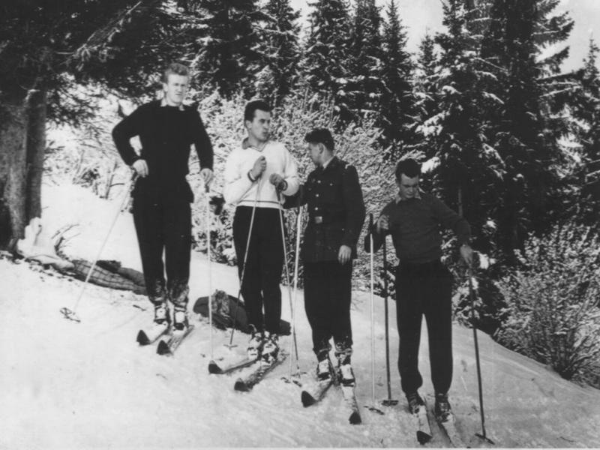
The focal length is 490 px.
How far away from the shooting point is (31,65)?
3885 millimetres

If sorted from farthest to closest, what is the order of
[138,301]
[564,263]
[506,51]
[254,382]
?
1. [506,51]
2. [564,263]
3. [138,301]
4. [254,382]

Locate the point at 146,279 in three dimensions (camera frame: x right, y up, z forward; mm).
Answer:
(-1044, -370, 3301)

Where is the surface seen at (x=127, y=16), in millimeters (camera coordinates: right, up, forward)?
(-1407, 1707, 3965)

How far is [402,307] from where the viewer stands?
329 centimetres

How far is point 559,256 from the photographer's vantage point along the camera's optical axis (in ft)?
22.8

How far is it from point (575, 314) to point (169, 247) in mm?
5415

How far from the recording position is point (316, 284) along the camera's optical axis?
3.33 m

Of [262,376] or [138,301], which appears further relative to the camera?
[138,301]

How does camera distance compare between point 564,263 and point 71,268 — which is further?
point 564,263

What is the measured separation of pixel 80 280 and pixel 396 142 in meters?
8.82

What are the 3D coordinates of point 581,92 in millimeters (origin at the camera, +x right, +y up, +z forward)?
(6554, 3081, 11289)

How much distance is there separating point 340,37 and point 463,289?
22.6ft

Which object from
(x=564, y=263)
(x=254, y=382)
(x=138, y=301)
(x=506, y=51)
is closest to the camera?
(x=254, y=382)

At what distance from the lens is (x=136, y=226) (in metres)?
3.31

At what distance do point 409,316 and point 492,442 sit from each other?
3.08 feet

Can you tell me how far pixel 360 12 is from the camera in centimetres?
709

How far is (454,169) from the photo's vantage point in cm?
1066

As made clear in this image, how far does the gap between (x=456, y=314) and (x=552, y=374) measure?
3516mm

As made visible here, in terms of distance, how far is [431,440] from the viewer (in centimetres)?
292

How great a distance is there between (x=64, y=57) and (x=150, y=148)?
1.31 meters

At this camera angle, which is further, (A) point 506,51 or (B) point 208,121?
(A) point 506,51

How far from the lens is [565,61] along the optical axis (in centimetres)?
1212
